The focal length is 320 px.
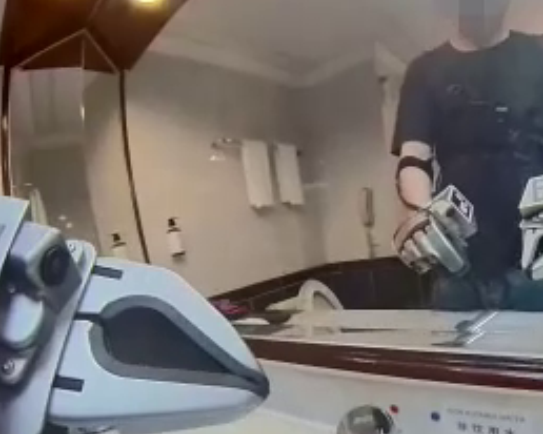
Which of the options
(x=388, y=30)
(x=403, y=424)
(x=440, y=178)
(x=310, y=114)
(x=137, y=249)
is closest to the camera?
(x=403, y=424)

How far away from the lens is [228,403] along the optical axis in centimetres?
14.3

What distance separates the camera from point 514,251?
64.3 cm

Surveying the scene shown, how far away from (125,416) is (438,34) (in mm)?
2247

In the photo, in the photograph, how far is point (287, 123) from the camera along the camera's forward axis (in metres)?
2.17

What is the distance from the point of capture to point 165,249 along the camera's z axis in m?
1.57

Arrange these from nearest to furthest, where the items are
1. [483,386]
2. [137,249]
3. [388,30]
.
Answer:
1. [483,386]
2. [137,249]
3. [388,30]

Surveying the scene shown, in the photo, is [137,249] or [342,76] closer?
[137,249]

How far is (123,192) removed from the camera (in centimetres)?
152.4

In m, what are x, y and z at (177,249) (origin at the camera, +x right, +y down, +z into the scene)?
(-0.432, 0.136, 1.555)

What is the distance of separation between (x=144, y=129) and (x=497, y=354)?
5.659 feet

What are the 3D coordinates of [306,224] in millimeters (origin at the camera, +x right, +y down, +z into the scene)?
(217, 44, 2112)

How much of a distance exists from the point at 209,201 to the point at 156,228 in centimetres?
30.9

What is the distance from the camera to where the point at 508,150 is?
2.154ft

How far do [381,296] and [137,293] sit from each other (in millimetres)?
1945

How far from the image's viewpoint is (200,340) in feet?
0.56

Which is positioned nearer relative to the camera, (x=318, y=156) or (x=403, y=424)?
(x=403, y=424)

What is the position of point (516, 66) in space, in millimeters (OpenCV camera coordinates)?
(545, -422, 639)

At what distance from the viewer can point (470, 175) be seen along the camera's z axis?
72.6cm

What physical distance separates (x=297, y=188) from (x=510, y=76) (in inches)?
57.53

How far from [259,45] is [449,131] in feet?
5.20

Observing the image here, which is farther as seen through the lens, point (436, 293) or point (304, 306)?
point (304, 306)

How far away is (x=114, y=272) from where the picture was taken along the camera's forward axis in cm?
18.3
